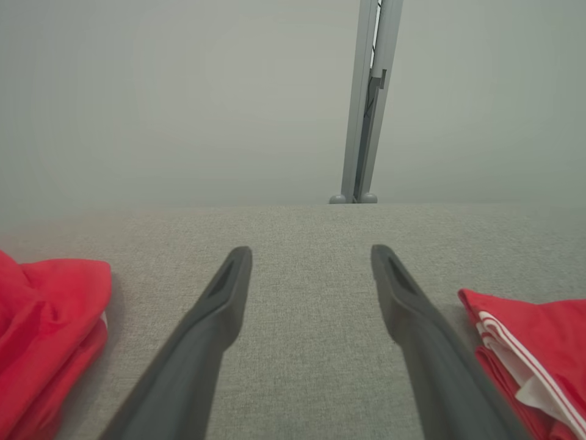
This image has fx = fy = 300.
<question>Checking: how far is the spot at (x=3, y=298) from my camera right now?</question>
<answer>215 millimeters</answer>
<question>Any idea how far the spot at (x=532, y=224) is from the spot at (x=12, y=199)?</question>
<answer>1013 millimeters</answer>
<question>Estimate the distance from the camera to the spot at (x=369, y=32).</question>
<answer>537 millimeters</answer>
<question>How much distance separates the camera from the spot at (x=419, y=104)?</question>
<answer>607 millimeters</answer>
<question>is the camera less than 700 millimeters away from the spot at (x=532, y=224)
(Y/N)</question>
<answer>Y</answer>
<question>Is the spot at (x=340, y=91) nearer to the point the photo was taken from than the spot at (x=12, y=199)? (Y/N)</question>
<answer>Y</answer>
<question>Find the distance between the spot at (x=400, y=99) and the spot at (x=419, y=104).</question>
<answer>42 millimeters</answer>
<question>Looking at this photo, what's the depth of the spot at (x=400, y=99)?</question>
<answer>604 millimeters</answer>
